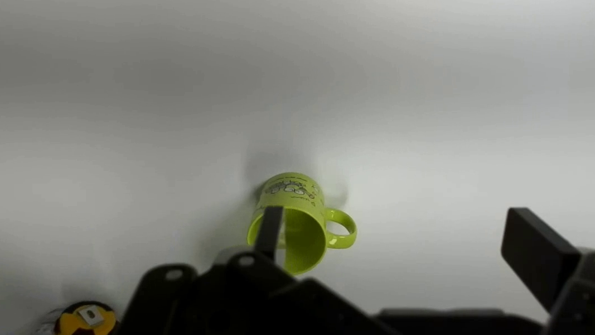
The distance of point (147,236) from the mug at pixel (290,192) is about 22.5 cm.
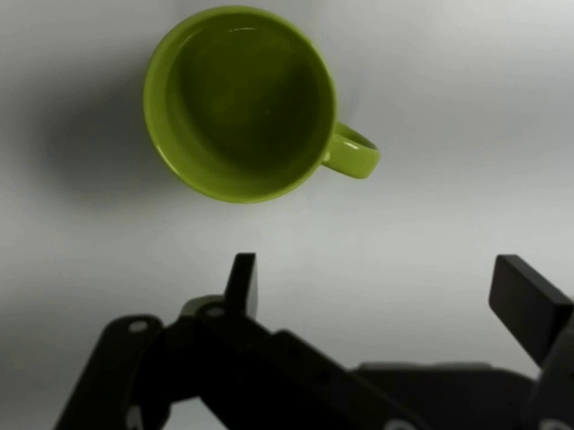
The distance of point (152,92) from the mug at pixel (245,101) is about 9.6 cm.
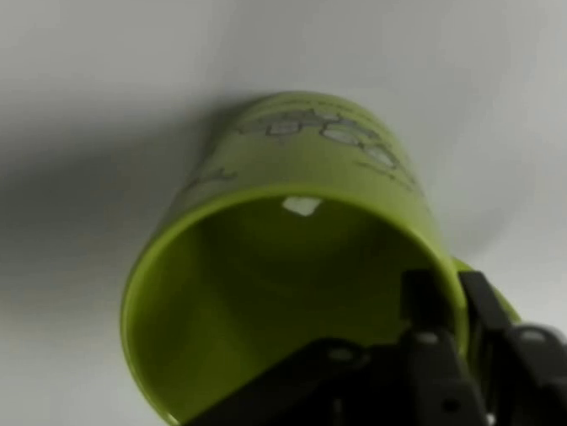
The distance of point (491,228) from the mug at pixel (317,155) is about 11.1 cm.
